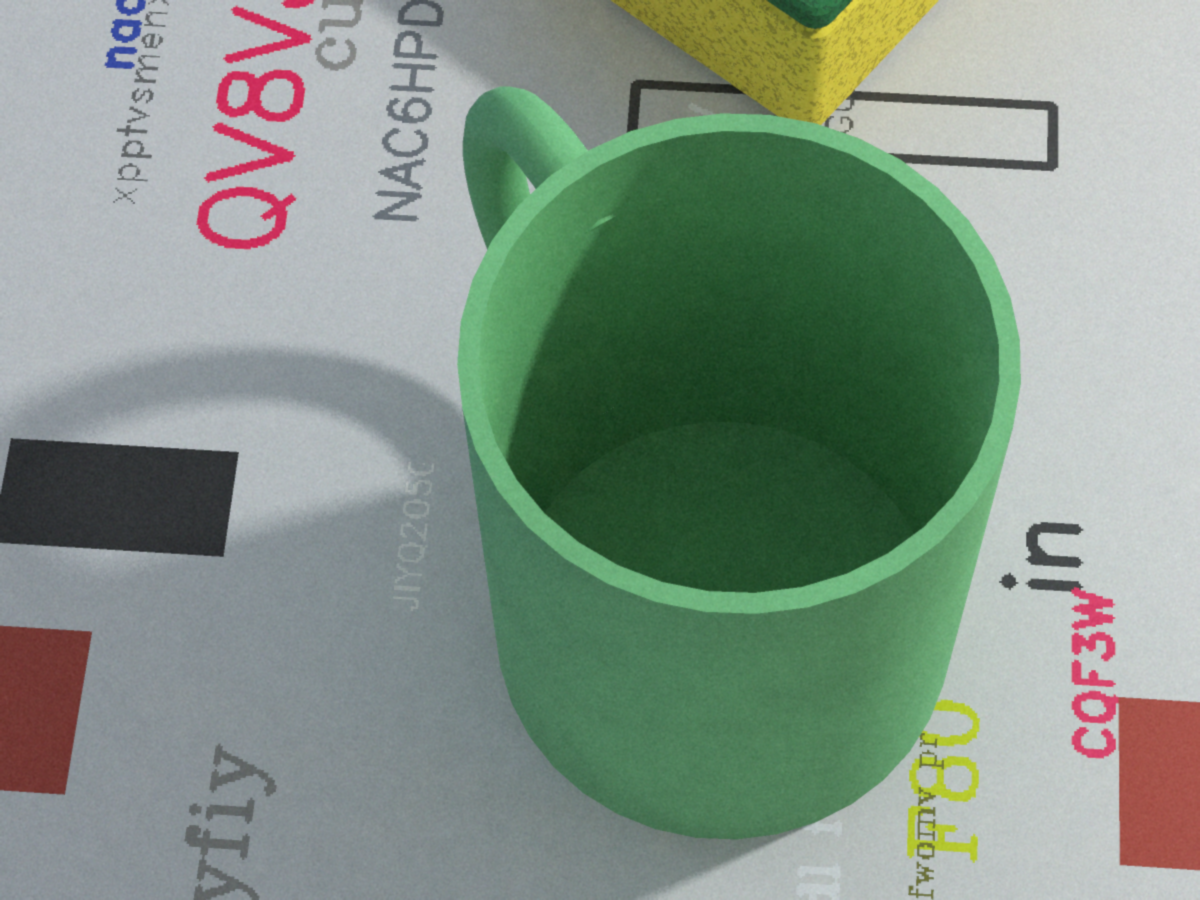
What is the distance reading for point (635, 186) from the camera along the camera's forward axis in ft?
1.33

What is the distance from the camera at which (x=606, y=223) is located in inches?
16.13

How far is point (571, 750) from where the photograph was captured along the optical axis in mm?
442

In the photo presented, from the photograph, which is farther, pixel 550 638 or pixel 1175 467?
pixel 1175 467

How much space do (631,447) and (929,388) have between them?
70 millimetres

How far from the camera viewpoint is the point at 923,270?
1.329 feet

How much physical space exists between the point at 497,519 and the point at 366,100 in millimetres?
158

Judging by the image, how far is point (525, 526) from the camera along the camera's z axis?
370mm

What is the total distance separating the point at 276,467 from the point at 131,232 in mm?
57

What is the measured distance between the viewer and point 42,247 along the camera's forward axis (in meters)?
0.51

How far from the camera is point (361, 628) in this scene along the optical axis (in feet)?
1.55

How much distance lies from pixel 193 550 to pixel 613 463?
76 mm

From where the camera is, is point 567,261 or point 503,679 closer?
point 567,261

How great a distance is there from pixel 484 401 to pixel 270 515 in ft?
0.33

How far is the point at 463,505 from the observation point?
482 mm

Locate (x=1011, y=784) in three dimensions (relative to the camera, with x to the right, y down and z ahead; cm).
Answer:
(6.9, 5.6, 45.7)

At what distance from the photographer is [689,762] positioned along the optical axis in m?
0.42

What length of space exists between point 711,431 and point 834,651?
10.6 centimetres

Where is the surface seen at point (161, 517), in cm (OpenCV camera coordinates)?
(-7.8, 1.2, 48.2)

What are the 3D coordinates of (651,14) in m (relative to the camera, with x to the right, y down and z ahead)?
(0.010, -0.083, 0.518)
